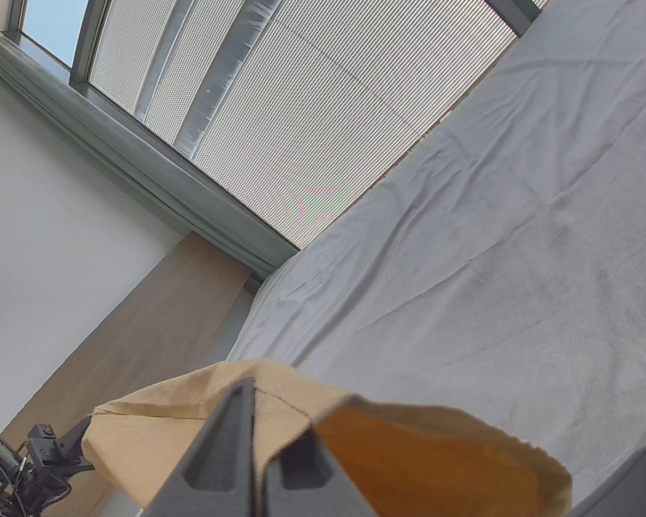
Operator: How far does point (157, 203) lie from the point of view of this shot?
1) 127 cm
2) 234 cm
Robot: 1
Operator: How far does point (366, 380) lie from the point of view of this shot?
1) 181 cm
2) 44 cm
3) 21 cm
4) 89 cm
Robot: 2
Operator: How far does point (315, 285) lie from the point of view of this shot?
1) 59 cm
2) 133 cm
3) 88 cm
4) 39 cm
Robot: 3
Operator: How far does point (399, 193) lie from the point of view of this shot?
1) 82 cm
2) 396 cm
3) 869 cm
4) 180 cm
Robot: 1
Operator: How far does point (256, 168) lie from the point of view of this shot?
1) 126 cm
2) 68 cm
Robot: 1
